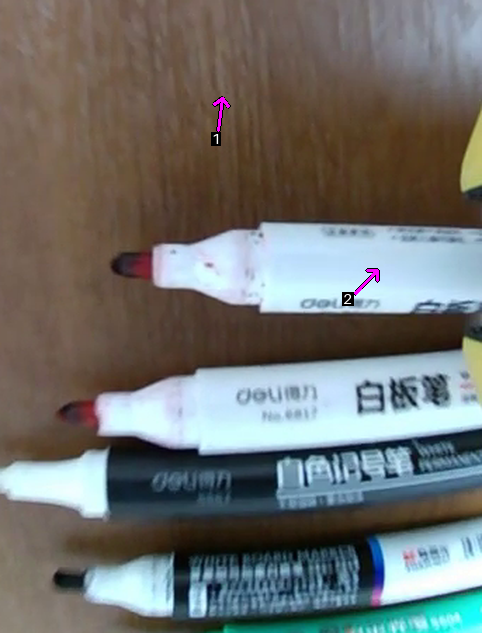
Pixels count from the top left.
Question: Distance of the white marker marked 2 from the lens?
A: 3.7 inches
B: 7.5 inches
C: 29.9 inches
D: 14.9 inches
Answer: A: 3.7 inches

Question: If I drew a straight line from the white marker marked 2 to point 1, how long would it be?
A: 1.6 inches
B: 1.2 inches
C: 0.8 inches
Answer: A: 1.6 inches

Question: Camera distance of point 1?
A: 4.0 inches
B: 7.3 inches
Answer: A: 4.0 inches

